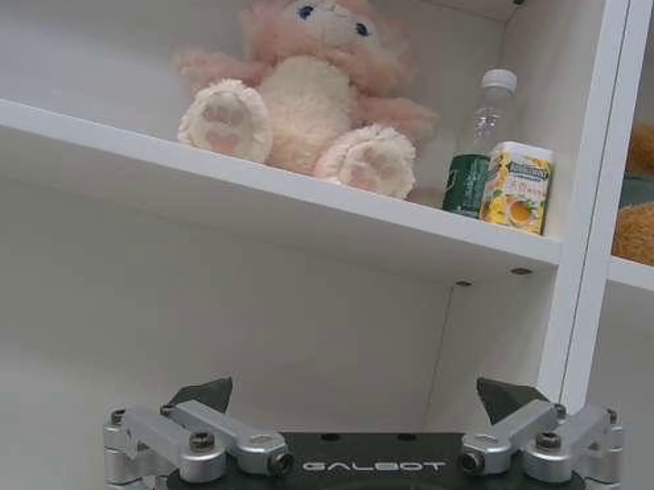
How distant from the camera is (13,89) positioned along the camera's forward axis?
23.47 inches

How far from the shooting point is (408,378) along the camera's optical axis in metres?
0.583

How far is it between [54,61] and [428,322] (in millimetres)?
526

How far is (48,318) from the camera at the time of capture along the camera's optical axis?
0.562m

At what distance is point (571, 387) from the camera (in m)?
0.360

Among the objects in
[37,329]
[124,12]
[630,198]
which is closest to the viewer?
[630,198]

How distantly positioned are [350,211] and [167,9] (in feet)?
1.373

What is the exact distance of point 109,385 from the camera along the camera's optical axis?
55.7 centimetres

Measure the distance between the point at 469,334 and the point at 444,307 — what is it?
0.293 feet

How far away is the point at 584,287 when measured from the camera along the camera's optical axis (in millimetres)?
371

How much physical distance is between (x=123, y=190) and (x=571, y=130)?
0.392m

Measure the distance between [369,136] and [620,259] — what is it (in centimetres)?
20.7

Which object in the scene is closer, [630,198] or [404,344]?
[630,198]

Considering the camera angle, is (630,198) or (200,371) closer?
(630,198)

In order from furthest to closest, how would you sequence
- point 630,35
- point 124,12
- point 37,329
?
point 124,12, point 37,329, point 630,35

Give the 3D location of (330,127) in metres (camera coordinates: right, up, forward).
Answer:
(0.004, 0.106, 0.474)

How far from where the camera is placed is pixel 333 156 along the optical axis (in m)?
0.400

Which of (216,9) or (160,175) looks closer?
(160,175)

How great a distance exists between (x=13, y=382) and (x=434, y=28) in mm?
636

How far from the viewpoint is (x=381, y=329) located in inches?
23.20

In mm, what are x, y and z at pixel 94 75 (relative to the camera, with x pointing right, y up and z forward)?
(-268, 195, 606)

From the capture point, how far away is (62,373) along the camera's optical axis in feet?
1.820

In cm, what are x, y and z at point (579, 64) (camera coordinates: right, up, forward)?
(20.6, 14.8, 42.5)
